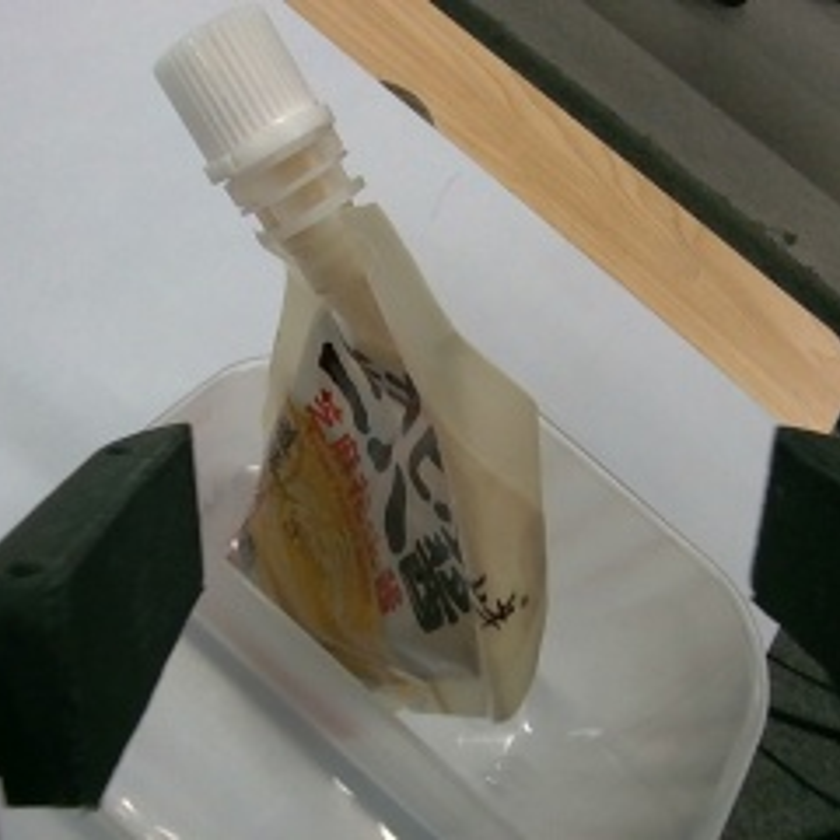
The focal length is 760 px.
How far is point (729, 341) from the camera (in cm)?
34.9
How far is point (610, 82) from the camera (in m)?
1.35
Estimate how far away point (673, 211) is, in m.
0.38
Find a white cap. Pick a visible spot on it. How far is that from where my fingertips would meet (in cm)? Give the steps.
Where the fingertips would meet: pixel (471, 477), depth ≈ 11.2 cm
White cap: pixel (250, 110), depth ≈ 9.5 cm
Ahead = object depth - fingertip depth = 9.5 - 11.2 = -1.7 cm
Right of the fingertips ≈ -2.9 cm
Down from the fingertips ≈ -4.7 cm
Straight-line distance = sqrt(ahead^2 + right^2 + down^2) = sqrt((-1.7)^2 + (-2.9)^2 + (-4.7)^2) = 5.8 cm
